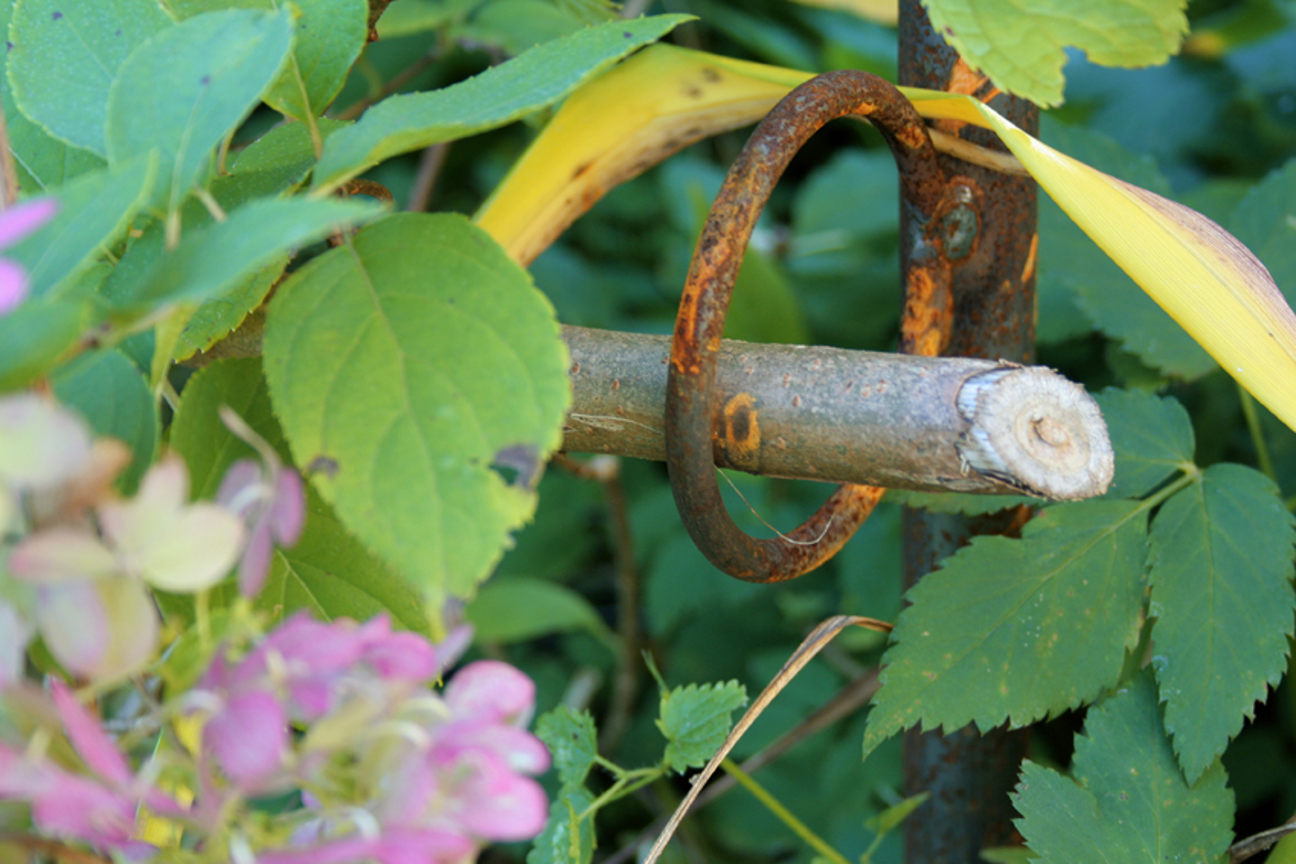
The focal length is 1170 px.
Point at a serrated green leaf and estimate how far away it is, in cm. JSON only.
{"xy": [421, 390], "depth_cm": 20.6}
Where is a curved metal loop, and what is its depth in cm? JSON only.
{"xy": [720, 291], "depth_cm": 24.6}
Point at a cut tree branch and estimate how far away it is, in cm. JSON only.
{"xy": [833, 412], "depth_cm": 25.0}
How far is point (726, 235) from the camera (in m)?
0.25
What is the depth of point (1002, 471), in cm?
23.6
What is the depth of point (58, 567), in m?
0.17
